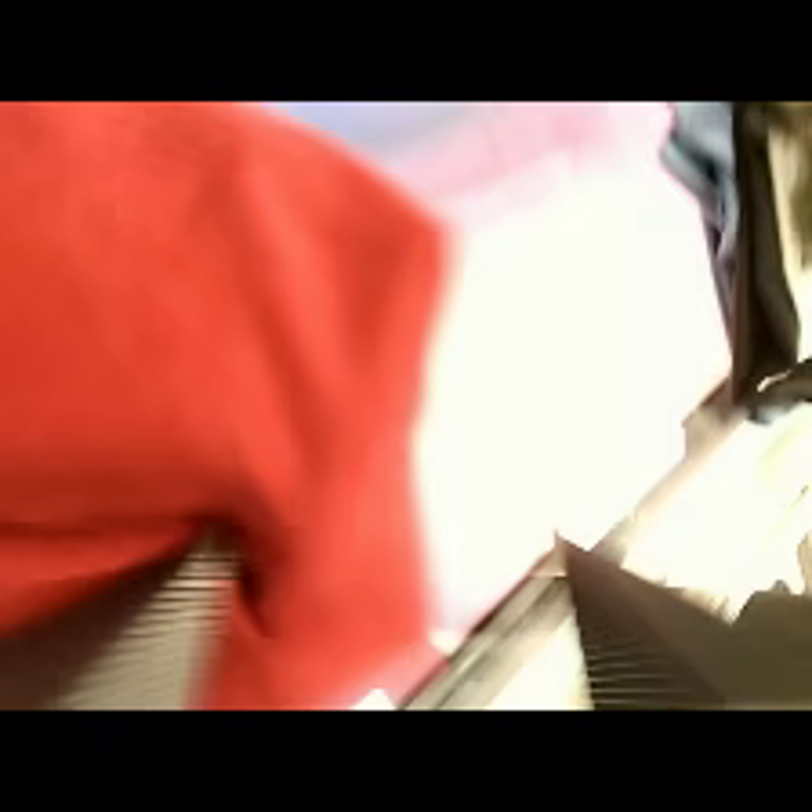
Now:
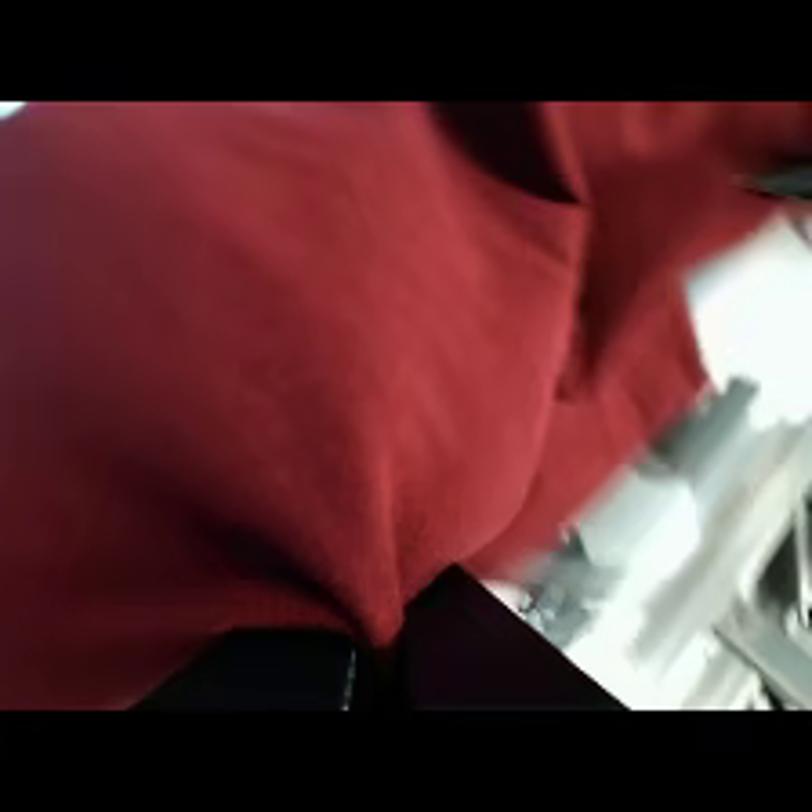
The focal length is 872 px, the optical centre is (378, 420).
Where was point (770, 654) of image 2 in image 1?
out of view
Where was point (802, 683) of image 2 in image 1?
out of view
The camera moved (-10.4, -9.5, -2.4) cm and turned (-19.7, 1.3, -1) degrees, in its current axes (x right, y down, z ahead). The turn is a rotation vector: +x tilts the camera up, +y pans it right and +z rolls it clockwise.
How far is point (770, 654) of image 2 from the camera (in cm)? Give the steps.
Match in image 1: out of view, so can't triangulate
Estimated depth: about 57.6 cm
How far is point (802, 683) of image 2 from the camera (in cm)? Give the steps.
Match in image 1: out of view, so can't triangulate
Estimated depth: about 56.3 cm
